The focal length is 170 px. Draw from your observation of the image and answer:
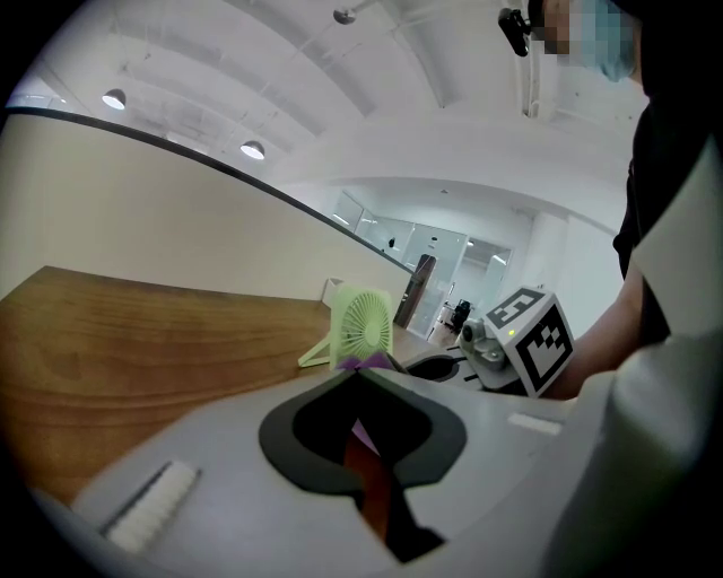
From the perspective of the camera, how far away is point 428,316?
3474mm

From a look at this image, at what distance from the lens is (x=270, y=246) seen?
40.1cm

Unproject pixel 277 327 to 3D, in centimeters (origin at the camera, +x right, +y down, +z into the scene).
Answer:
(-15.9, 8.4, 31.5)

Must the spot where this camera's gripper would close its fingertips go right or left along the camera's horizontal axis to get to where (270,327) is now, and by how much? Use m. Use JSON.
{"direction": "left", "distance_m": 0.177}

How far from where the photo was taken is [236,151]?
3267mm

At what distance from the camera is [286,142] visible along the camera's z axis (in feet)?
10.949

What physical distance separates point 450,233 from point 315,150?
11.813ft

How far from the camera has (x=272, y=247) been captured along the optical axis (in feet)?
1.335

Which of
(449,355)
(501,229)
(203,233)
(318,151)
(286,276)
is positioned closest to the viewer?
(449,355)

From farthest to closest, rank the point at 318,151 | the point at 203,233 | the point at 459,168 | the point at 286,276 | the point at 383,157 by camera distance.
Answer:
the point at 318,151 → the point at 383,157 → the point at 459,168 → the point at 286,276 → the point at 203,233

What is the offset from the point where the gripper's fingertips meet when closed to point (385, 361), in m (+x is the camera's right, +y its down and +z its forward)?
(0.020, 0.023, 0.051)

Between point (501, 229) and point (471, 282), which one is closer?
point (501, 229)

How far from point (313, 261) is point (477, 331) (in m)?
0.471

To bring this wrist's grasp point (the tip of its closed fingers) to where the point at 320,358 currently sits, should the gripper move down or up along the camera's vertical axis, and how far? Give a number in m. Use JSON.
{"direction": "down", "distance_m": 0.066}

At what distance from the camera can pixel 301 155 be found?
358.0 centimetres

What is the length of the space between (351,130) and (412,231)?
2.612 meters

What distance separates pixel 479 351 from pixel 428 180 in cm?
228.9

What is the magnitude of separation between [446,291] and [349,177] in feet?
9.491

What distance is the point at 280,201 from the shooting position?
14.92 inches

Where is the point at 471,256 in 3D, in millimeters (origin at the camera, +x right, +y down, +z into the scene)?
(2654, -684, 3491)

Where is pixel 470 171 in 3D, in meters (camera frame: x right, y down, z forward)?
(1.269, -1.296, 1.484)

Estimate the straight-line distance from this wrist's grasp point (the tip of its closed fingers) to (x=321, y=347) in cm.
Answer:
10.1

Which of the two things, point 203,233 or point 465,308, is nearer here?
point 203,233

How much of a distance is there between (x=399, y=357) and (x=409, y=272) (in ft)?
2.867

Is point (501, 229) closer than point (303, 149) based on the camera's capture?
Yes

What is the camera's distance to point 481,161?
55.23 inches

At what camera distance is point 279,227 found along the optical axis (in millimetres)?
402
